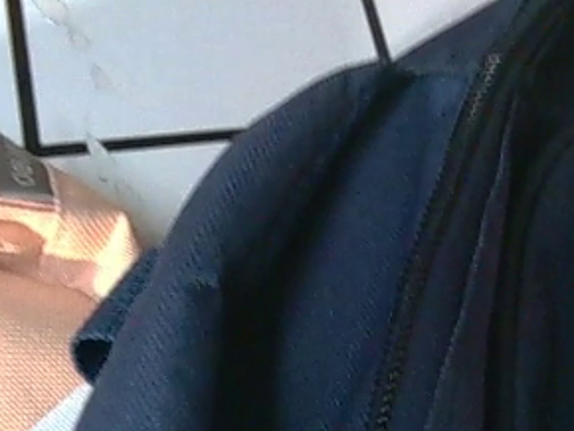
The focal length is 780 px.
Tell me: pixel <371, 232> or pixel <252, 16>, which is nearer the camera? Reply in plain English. It looks like pixel <371, 232> is nearer.
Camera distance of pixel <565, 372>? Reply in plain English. Estimated at 14.4 cm.
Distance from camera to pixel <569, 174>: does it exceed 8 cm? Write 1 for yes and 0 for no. 1
